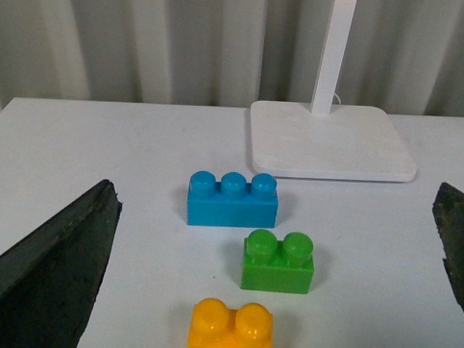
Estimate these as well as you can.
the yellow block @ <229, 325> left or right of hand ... Left
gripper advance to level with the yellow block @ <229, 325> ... 9.2 cm
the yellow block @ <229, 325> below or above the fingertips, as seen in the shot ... Below
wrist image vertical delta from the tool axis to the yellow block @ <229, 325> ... 20.6 cm down
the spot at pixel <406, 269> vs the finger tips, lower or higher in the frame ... Lower
